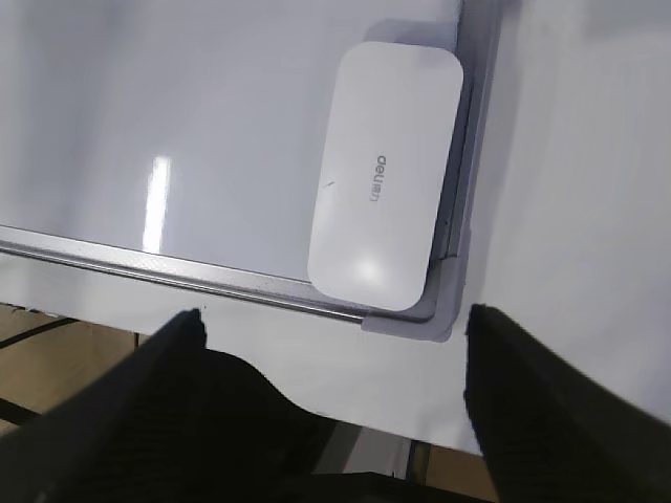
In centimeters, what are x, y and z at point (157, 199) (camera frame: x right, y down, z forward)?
(-11.1, -2.0, 31.9)

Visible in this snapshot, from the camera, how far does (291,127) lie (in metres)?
0.29

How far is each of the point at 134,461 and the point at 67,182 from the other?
0.29 meters

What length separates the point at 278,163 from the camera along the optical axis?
299mm

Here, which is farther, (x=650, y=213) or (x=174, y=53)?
(x=174, y=53)

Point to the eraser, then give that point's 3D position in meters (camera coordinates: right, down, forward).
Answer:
(386,173), at (0.024, -0.029, 0.253)

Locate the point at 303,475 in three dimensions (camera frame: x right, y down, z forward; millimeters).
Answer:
(-25, 175, 372)

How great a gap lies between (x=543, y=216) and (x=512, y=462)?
0.674 feet

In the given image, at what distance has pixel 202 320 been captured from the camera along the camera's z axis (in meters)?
0.33

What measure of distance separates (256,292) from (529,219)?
0.530 ft

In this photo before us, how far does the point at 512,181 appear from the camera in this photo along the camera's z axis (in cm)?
28.0

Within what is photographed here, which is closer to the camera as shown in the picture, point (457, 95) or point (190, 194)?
point (457, 95)

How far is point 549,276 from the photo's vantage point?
279mm

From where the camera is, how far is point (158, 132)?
1.035 feet

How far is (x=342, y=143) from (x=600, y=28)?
0.14 meters

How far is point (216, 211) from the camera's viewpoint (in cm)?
31.0

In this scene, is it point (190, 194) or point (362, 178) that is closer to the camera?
point (362, 178)

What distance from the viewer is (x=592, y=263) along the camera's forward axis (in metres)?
0.27
